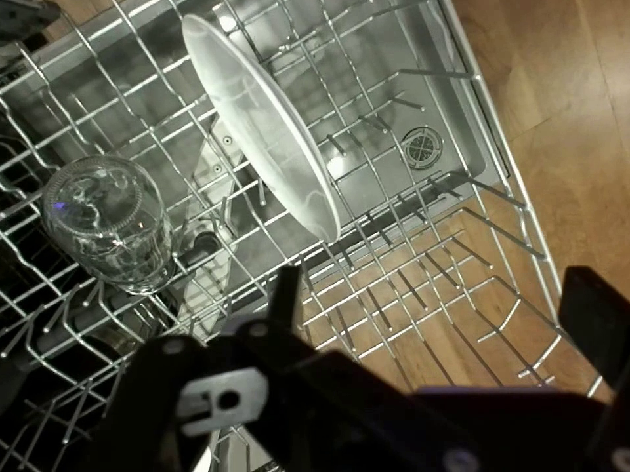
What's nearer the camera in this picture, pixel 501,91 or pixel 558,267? pixel 501,91
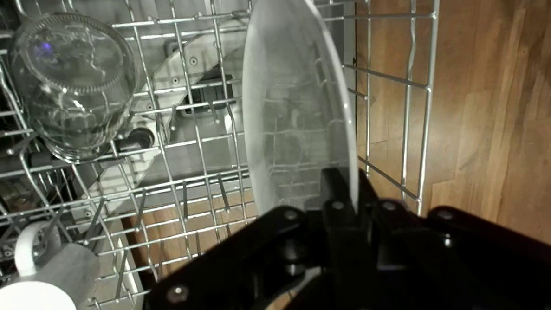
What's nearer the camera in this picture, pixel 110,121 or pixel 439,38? pixel 110,121
